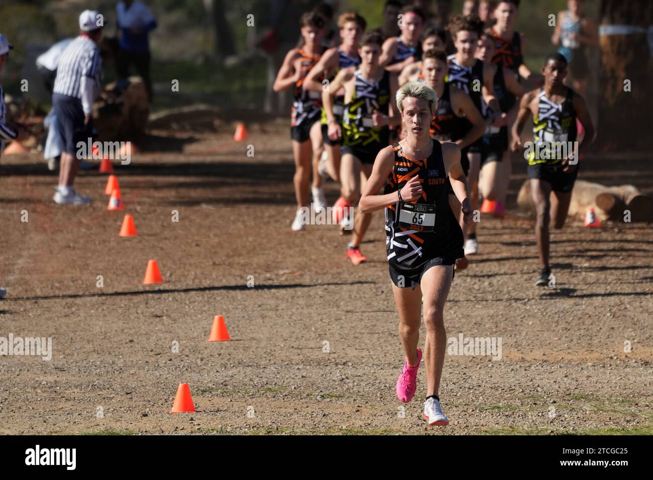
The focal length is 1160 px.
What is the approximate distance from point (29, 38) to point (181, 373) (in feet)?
74.4

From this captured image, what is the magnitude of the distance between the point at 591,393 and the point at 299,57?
6180mm

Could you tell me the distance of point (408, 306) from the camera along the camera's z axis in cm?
701

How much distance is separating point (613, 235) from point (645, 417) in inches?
235

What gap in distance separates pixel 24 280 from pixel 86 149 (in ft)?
13.2

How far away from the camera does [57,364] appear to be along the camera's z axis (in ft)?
27.2

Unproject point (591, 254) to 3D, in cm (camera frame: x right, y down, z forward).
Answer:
(271, 15, 1178)

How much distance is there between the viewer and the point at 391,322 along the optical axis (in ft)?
31.1

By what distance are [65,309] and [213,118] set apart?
40.2 ft

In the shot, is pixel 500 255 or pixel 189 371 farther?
pixel 500 255

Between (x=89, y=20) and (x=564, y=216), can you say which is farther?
(x=89, y=20)

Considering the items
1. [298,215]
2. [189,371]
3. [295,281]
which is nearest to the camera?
[189,371]

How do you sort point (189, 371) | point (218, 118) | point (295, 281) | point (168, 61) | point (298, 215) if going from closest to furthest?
1. point (189, 371)
2. point (295, 281)
3. point (298, 215)
4. point (218, 118)
5. point (168, 61)

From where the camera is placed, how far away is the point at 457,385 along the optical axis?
25.3 ft

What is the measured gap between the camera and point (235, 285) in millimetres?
10773

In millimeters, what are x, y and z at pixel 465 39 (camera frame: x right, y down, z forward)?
(1268, -1832, 10547)

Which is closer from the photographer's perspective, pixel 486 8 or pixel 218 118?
pixel 486 8

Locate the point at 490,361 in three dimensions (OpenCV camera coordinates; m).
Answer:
(1.18, 0.88, 8.32)

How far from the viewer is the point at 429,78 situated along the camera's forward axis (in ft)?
30.9

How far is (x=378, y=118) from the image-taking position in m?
10.1

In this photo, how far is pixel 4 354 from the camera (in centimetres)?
859

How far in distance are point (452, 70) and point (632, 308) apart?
2727 millimetres

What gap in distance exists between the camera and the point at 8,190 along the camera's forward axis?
15.2 m
